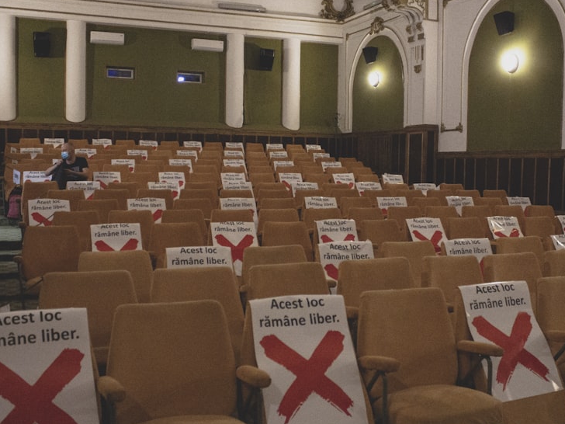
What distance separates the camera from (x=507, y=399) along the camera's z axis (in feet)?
8.48

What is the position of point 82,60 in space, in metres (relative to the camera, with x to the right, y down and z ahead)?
(-3.94, -3.00, 12.90)

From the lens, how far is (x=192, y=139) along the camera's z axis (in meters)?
13.8

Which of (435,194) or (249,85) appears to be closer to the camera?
(435,194)

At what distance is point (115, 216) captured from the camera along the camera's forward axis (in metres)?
5.23

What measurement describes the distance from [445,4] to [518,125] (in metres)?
2.77

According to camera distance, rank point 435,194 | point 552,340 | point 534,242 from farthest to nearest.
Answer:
point 435,194, point 534,242, point 552,340

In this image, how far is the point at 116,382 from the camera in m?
2.14

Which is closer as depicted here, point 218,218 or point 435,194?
point 218,218

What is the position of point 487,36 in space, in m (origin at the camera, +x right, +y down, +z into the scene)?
(3.19, -2.73, 9.86)

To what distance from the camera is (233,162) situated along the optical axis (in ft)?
34.3

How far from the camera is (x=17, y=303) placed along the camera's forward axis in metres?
5.13

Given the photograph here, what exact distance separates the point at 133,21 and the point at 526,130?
8.12 meters

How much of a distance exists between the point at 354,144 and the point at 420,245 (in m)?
9.71

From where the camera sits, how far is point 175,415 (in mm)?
2336

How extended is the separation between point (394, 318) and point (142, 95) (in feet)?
39.1

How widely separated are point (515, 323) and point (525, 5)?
759 centimetres

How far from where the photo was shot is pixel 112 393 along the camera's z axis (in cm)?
205

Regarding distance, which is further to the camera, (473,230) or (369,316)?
(473,230)

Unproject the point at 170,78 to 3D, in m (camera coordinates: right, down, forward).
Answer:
(-2.38, -2.85, 13.83)

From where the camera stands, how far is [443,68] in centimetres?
1092

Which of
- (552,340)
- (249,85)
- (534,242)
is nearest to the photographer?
(552,340)

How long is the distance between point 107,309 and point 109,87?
1125 cm
